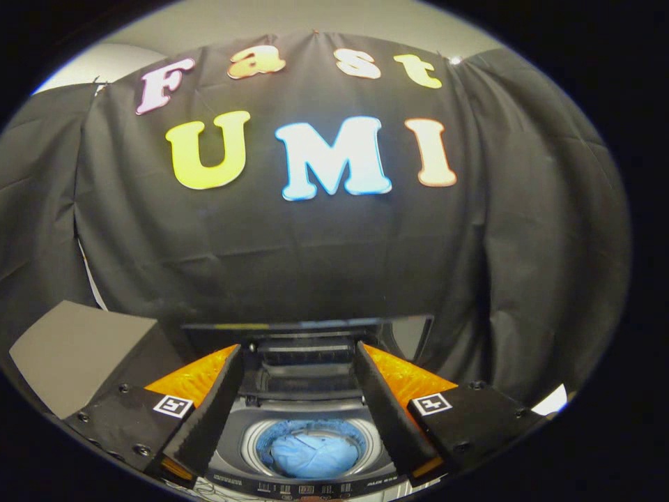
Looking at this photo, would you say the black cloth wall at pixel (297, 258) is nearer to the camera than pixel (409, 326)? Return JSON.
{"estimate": false}
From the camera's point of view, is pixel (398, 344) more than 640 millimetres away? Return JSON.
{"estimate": false}
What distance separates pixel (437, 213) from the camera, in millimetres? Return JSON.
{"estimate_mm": 719}
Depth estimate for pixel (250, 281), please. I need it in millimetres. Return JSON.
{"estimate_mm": 740}
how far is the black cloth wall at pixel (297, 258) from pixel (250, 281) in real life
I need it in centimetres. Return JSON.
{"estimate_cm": 19.4}
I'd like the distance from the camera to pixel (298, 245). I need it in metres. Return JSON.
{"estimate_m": 0.720}
